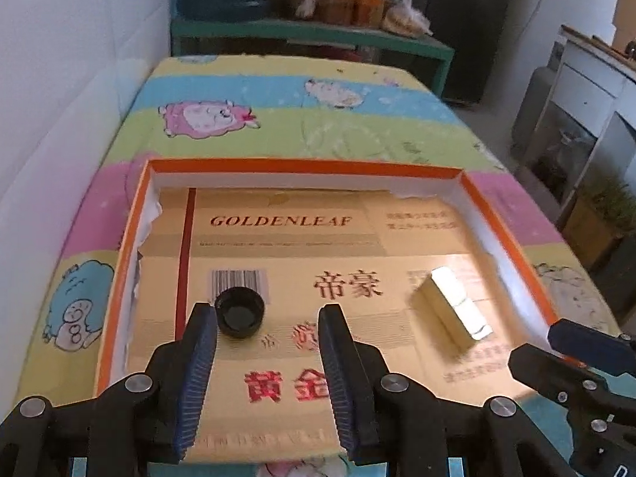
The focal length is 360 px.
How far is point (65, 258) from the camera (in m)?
0.249
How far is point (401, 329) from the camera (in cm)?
22.4
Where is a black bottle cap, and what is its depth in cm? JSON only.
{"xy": [239, 306], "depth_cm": 21.7}
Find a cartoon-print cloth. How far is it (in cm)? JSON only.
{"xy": [199, 104], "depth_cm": 46.1}
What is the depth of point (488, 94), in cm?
200.6
